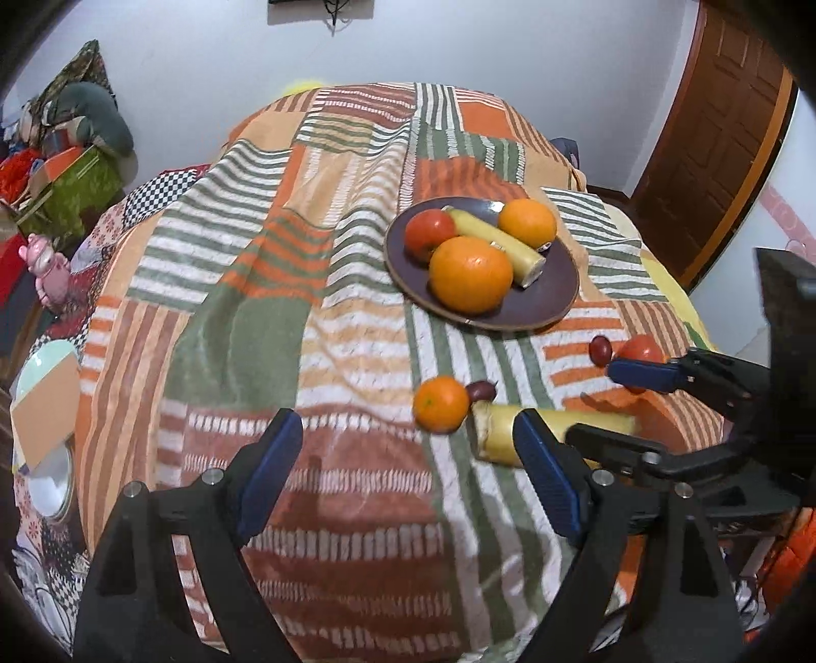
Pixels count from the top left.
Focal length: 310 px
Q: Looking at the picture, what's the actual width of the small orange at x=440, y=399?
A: I'd estimate 3.3 centimetres.
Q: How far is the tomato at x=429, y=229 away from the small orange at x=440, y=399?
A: That's roughly 14.8 centimetres.
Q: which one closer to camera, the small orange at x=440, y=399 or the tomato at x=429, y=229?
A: The small orange.
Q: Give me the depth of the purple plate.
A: Roughly 26.3 centimetres.
